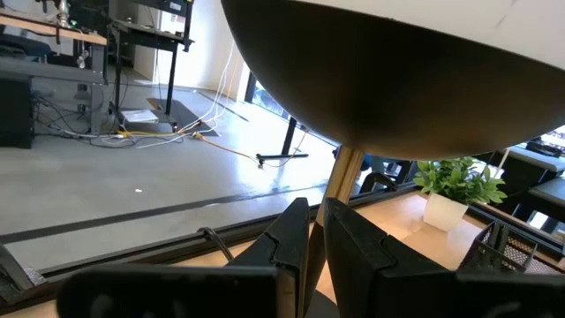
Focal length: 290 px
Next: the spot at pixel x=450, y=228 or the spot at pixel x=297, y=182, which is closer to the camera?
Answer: the spot at pixel x=450, y=228
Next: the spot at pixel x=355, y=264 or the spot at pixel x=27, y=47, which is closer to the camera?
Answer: the spot at pixel x=355, y=264
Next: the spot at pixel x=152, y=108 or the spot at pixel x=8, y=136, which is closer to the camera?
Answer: the spot at pixel x=8, y=136
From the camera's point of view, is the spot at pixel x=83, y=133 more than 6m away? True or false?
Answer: false
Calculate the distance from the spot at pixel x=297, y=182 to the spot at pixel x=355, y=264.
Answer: 2.82m
